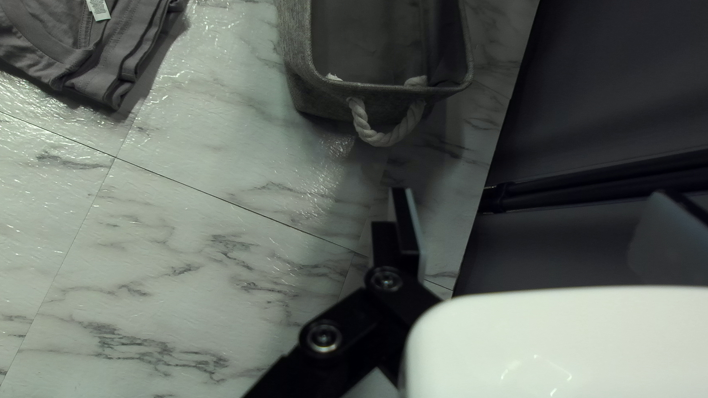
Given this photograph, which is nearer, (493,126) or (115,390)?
(115,390)

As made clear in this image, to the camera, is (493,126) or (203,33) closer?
(203,33)

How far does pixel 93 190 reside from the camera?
46.1cm

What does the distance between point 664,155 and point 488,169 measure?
23.8cm

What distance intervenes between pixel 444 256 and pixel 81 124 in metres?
0.480

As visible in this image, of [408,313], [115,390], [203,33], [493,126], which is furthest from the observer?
[493,126]

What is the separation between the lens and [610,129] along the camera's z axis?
19.21 inches

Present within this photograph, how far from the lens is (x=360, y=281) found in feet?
1.800

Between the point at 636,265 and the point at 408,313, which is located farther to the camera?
the point at 636,265

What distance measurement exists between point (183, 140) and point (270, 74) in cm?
13.8

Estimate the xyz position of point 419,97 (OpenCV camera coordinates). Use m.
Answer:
(0.077, -0.121, 0.497)

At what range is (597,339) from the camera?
7.0 centimetres

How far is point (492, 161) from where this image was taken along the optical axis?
63.3cm

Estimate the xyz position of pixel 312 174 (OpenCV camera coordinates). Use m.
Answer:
(-0.053, -0.032, 0.542)

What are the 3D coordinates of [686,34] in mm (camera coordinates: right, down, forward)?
(352, -174, 444)

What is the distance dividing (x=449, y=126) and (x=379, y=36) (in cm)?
16.2

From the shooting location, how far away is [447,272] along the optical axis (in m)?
0.590

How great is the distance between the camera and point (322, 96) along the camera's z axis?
49.4 cm

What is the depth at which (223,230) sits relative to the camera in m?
0.501

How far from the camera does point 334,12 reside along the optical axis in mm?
571

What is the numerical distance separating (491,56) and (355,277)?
0.399m

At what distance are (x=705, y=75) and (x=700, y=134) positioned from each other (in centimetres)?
6.5

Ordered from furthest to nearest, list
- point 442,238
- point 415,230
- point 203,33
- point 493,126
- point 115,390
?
point 493,126, point 442,238, point 203,33, point 115,390, point 415,230
